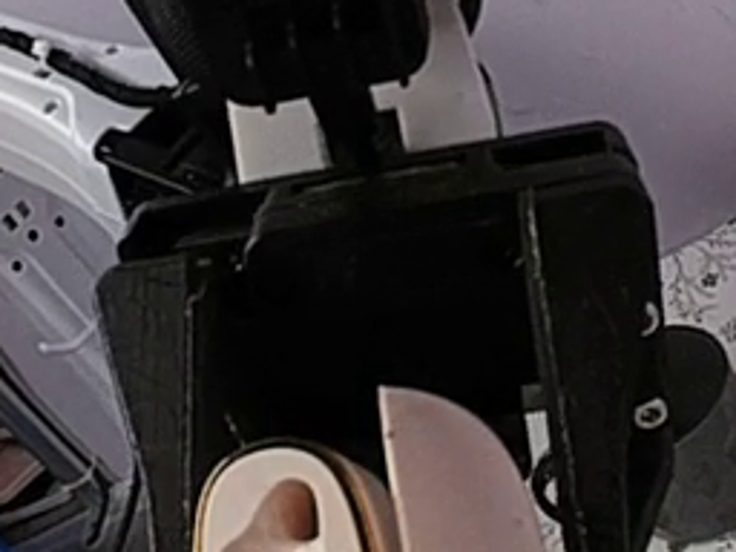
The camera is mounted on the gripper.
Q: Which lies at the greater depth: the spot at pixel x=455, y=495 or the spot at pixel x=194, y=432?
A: spot at pixel x=194, y=432
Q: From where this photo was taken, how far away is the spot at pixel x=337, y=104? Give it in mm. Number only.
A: 166
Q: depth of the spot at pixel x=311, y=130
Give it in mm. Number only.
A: 182
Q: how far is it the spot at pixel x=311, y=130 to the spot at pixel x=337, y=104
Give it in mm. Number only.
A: 16
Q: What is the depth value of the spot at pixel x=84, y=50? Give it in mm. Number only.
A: 369
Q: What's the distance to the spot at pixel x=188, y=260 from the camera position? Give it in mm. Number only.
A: 173
